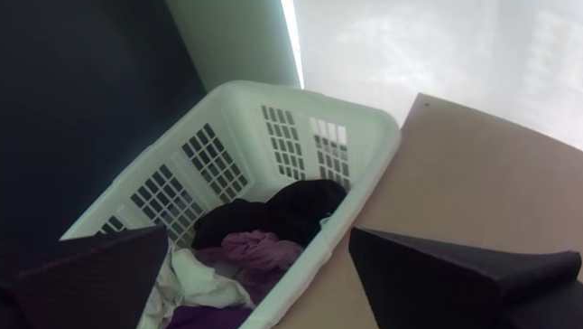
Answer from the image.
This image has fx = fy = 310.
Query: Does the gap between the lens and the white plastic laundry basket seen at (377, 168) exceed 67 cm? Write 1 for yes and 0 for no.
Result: 0
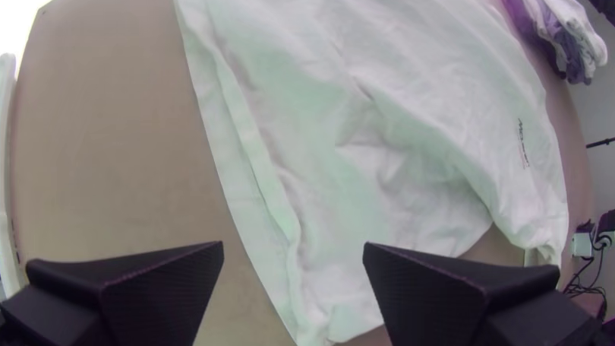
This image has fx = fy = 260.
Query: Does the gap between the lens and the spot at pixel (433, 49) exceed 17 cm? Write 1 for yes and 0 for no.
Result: 1
